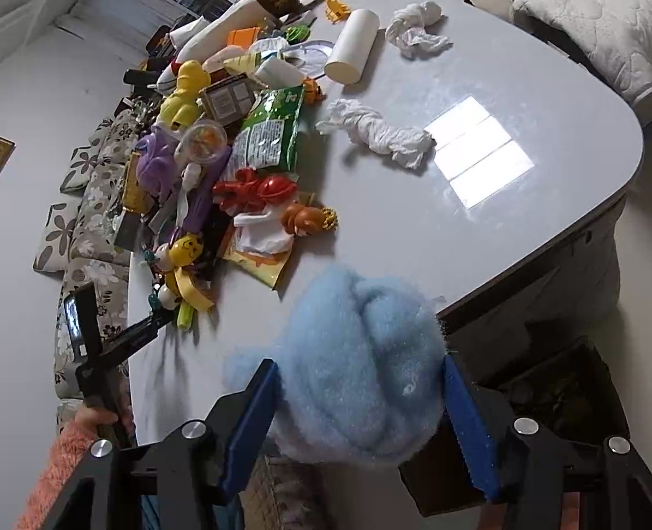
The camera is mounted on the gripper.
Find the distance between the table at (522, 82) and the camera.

The table at (522, 82) sits about 0.199m away.

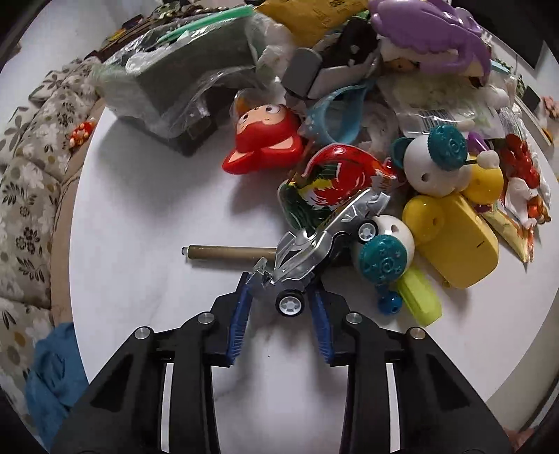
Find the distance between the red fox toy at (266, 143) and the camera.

The red fox toy at (266, 143) sits about 0.125m away.

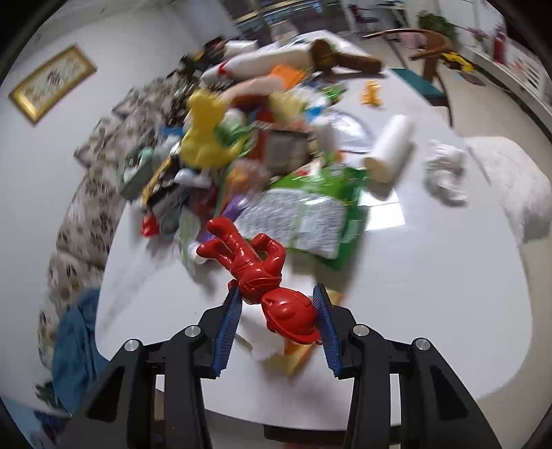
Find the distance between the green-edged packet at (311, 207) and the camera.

The green-edged packet at (311, 207) sits about 0.173m away.

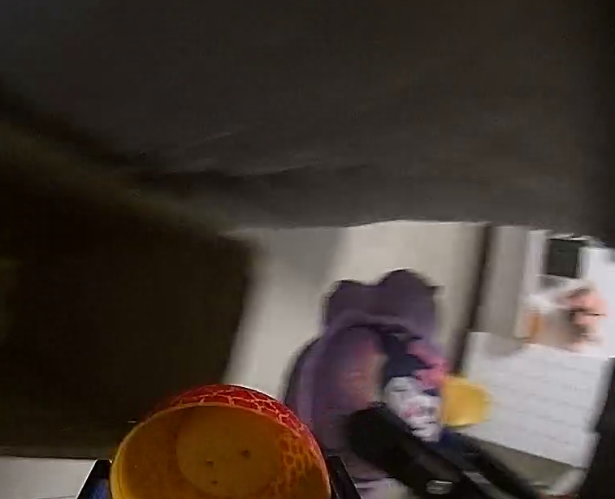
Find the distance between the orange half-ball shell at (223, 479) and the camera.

The orange half-ball shell at (223, 479) sits about 0.125m away.

